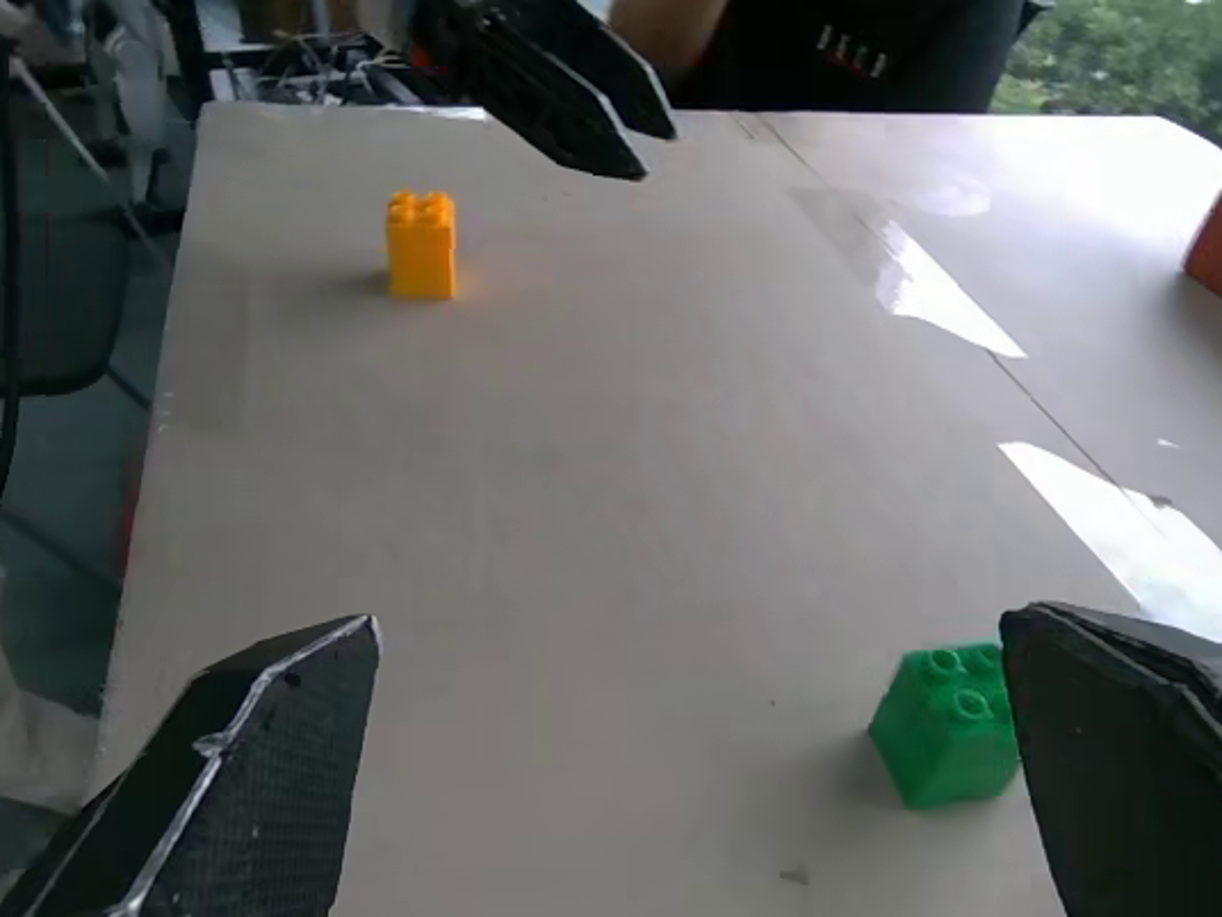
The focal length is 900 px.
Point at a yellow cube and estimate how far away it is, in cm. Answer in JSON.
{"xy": [420, 242], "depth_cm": 41.8}
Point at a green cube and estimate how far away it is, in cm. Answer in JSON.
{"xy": [949, 724], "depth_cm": 23.5}
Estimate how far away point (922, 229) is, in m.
0.547
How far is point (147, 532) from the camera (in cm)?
31.0
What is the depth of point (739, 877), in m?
0.237
